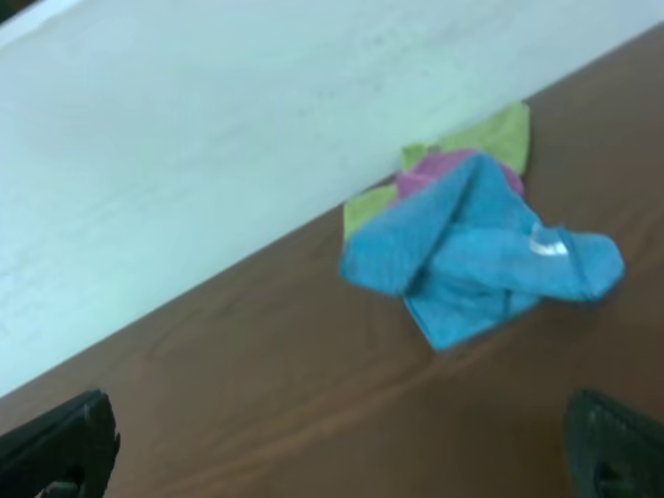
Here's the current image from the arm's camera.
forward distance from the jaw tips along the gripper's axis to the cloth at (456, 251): 26.9 cm.
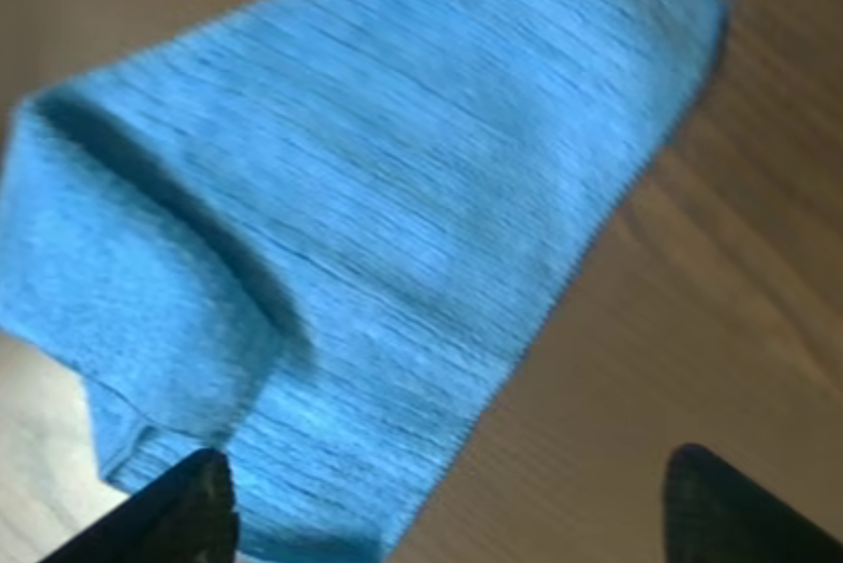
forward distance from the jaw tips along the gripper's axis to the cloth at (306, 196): 18.4 cm.
